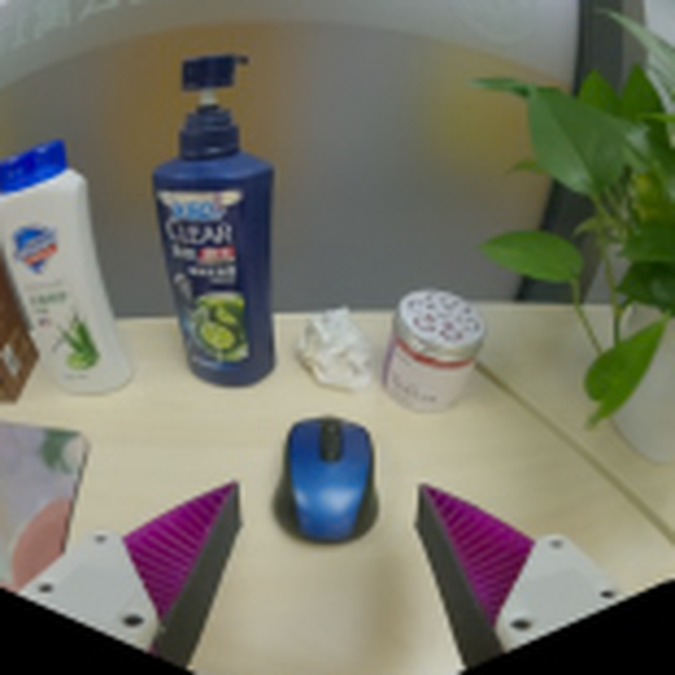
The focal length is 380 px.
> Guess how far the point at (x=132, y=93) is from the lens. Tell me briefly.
The point at (x=132, y=93) sits 11.4 inches from the camera.
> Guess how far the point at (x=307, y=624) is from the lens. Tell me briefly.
The point at (x=307, y=624) sits 6.4 inches from the camera.
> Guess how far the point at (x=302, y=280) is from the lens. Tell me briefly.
The point at (x=302, y=280) sits 18.7 inches from the camera.
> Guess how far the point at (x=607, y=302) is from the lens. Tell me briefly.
The point at (x=607, y=302) sits 18.2 inches from the camera.
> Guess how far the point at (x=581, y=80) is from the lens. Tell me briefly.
The point at (x=581, y=80) sits 12.2 inches from the camera.
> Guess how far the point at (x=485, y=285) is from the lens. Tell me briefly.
The point at (x=485, y=285) sits 20.6 inches from the camera.
